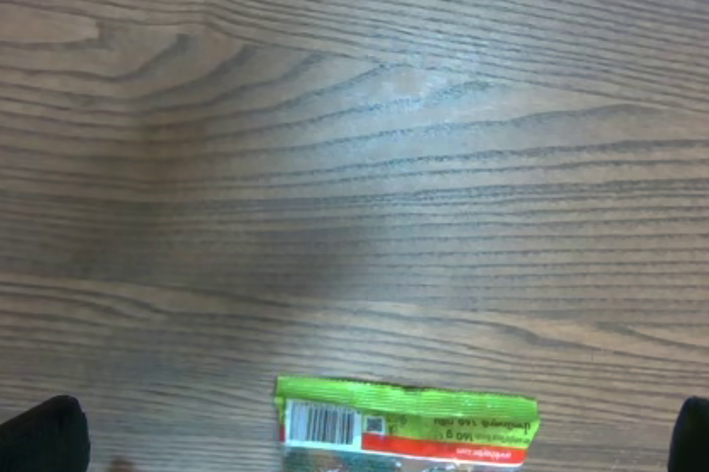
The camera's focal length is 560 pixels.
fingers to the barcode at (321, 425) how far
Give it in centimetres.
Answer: approx 21.2 centimetres
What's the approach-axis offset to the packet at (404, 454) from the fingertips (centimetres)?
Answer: Around 14.9 centimetres forward.
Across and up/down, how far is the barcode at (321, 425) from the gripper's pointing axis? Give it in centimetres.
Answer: It's 2.6 centimetres left and 14.9 centimetres down in the gripper's frame.
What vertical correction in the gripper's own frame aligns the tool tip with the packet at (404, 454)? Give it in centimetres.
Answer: The up/down move of the end effector in its own frame that lines it up with the packet at (404, 454) is 17.0 centimetres down.
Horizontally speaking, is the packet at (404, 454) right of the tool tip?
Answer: yes
